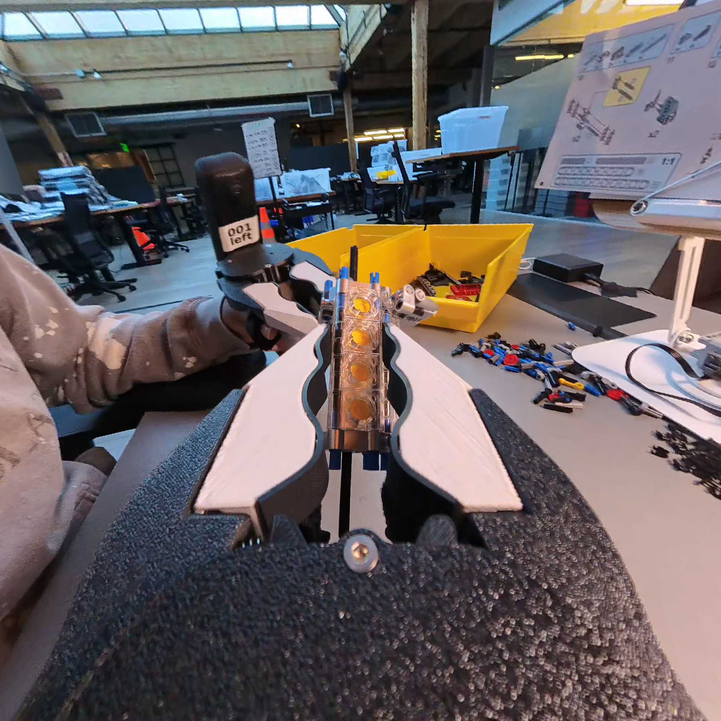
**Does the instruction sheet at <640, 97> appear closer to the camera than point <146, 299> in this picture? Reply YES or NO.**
YES

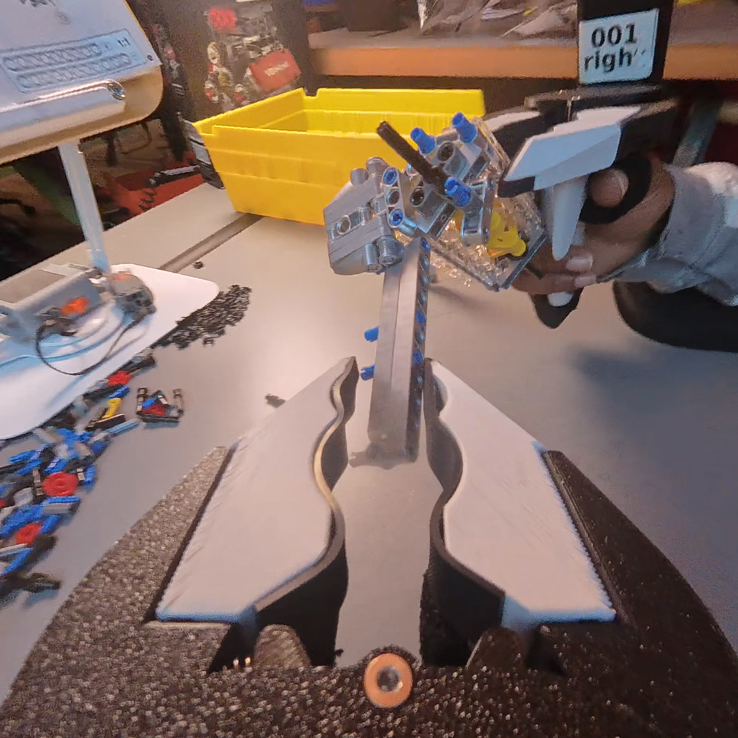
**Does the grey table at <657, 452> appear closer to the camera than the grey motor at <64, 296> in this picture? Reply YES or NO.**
YES

